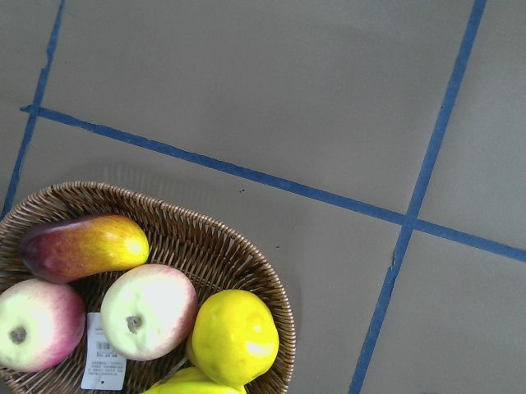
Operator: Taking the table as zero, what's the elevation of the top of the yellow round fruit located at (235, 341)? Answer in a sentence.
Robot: It reaches 8.0 centimeters.
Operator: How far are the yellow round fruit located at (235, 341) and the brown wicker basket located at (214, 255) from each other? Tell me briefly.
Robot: 9.3 centimeters or so.
